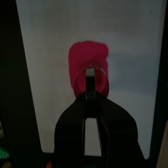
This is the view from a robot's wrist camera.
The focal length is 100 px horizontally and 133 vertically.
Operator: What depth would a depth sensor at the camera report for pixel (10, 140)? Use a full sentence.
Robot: The z-distance from the camera to pixel (10, 140) is 30.4 centimeters.
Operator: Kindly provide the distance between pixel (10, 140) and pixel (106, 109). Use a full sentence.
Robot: The real-world distance between pixel (10, 140) and pixel (106, 109) is approximately 33.8 centimeters.
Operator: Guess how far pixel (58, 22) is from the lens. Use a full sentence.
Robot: The distance between the lens and pixel (58, 22) is 21.2 centimeters.
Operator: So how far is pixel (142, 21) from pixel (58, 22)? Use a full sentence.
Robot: Pixel (142, 21) and pixel (58, 22) are 16.4 centimeters apart.
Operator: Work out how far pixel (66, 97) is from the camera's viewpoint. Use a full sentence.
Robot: The z-distance from the camera to pixel (66, 97) is 25.0 centimeters.
